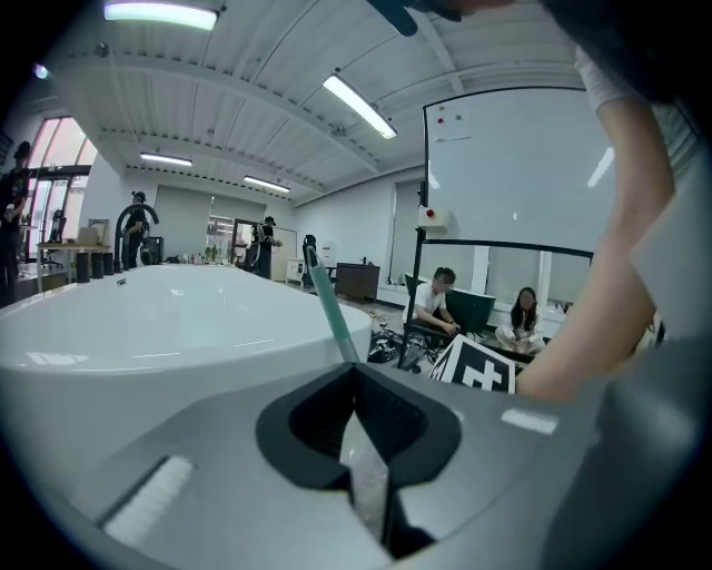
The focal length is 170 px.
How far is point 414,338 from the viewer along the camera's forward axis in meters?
1.447

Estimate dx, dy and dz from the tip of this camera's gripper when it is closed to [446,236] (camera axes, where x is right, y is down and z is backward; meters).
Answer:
(0.403, -0.278, -0.575)

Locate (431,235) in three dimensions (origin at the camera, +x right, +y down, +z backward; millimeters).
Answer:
(357, -240, -732)

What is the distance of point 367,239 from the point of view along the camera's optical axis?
3.526 m

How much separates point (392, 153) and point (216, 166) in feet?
13.284

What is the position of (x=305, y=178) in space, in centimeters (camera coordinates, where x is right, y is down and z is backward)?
(-128.6, -279.9, -383.5)

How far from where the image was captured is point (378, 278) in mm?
3367

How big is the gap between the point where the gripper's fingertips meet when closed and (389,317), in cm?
240.5

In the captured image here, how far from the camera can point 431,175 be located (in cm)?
71.2

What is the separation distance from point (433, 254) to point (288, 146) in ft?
11.089

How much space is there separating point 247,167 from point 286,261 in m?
2.848

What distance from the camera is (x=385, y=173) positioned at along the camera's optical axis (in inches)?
117.09

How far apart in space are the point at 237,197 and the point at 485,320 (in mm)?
6387

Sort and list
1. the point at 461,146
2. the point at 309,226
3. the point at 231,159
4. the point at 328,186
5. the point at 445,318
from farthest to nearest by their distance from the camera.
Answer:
1. the point at 309,226
2. the point at 328,186
3. the point at 231,159
4. the point at 445,318
5. the point at 461,146

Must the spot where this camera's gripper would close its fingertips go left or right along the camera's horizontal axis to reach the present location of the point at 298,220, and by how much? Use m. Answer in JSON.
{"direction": "left", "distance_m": 1.833}

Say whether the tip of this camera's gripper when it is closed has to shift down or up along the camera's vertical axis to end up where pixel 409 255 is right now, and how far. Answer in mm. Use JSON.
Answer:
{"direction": "up", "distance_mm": 628}

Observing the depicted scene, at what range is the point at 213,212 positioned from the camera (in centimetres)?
376.2

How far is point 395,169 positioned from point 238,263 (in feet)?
16.287

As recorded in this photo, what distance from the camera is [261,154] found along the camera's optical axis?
2727 millimetres

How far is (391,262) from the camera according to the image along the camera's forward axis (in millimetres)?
3240

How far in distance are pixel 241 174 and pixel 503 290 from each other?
6036mm

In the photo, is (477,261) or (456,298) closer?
(456,298)

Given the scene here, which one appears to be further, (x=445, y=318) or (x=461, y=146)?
(x=445, y=318)

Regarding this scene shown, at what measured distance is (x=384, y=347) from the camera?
46.34 inches

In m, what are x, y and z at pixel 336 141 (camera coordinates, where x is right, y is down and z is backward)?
(-0.296, -2.323, -2.203)

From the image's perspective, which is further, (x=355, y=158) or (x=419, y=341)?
(x=355, y=158)

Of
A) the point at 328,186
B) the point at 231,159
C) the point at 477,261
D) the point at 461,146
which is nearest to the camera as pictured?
the point at 461,146
